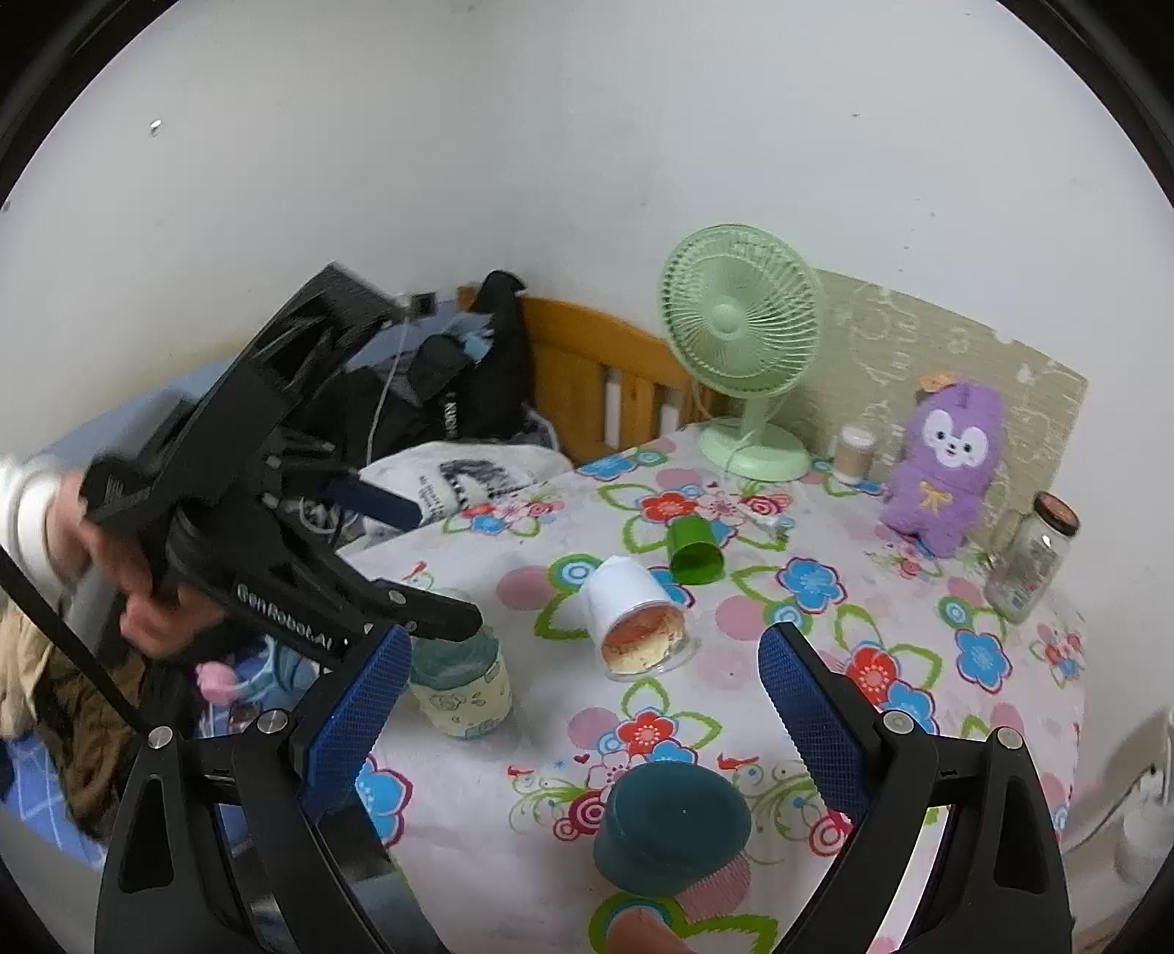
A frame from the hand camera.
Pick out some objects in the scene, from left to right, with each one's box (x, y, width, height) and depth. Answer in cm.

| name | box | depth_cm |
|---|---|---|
| glass jar | [409, 627, 103, 113] | 25.4 |
| wooden headboard | [521, 296, 185, 169] | 99.1 |
| white cup | [580, 556, 109, 124] | 36.7 |
| teal cup | [594, 762, 157, 135] | 14.6 |
| green electric fan | [660, 225, 164, 257] | 45.8 |
| green cup | [668, 514, 55, 71] | 44.8 |
| white cup | [832, 423, 46, 63] | 55.9 |
| purple plush toy | [881, 382, 121, 176] | 41.2 |

